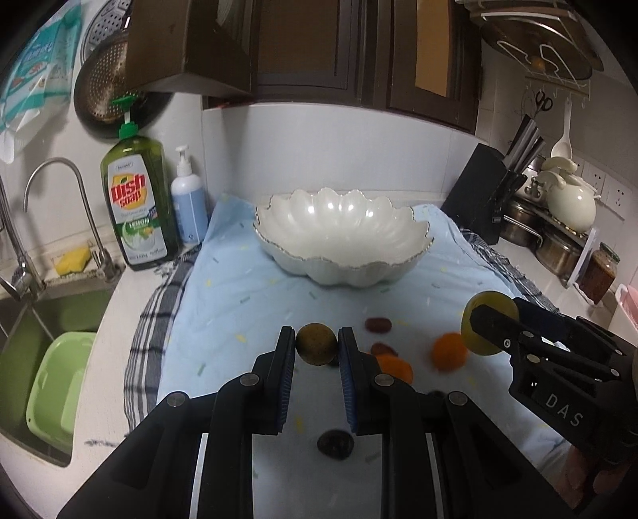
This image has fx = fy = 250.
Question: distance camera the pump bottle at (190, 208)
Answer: 37.1 cm.

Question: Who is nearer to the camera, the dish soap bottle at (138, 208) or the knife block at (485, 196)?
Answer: The dish soap bottle.

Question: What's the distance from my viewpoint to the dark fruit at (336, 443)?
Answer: 15.9 cm.

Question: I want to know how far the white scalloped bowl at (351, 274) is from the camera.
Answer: 28.8 cm.

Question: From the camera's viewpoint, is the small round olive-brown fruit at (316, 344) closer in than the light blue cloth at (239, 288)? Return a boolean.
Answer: True

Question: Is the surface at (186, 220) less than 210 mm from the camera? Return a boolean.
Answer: False

